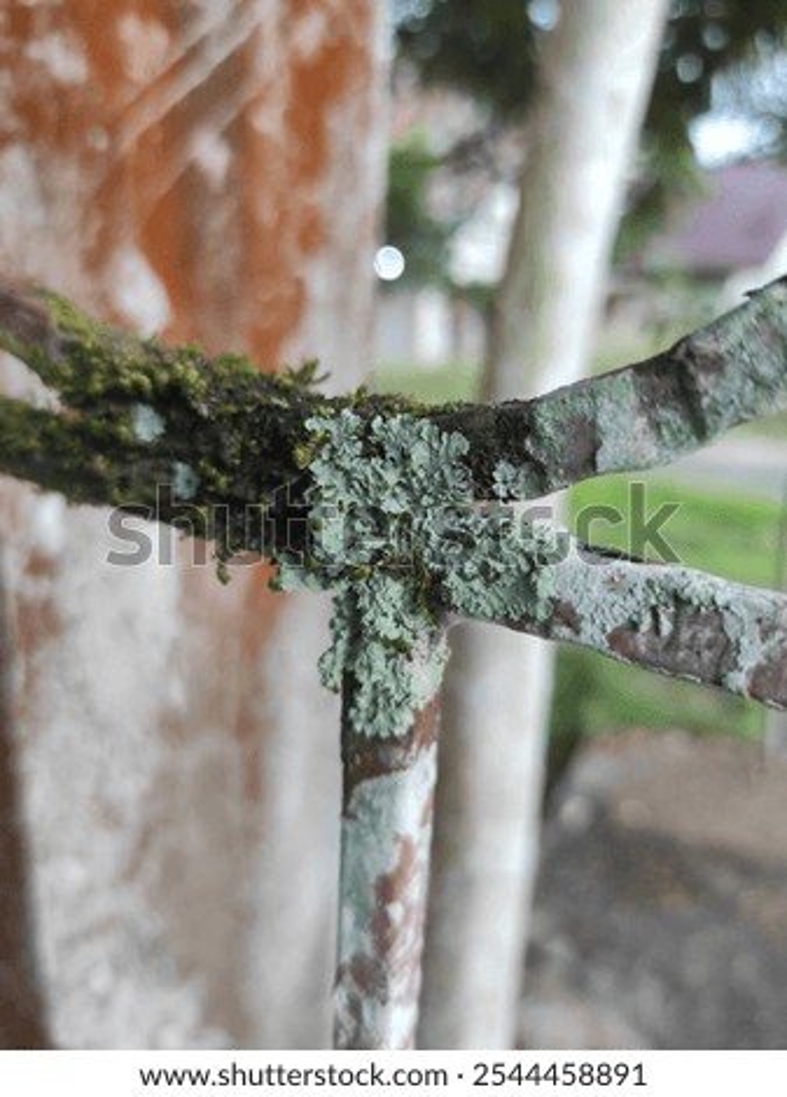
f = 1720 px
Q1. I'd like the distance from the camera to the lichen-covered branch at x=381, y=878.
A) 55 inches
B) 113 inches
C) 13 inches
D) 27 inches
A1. C

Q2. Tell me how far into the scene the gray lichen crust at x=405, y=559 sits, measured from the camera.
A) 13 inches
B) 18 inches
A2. A

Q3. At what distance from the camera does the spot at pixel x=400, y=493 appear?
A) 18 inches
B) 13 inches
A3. B

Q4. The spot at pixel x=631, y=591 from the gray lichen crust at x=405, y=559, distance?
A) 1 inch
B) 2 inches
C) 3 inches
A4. B

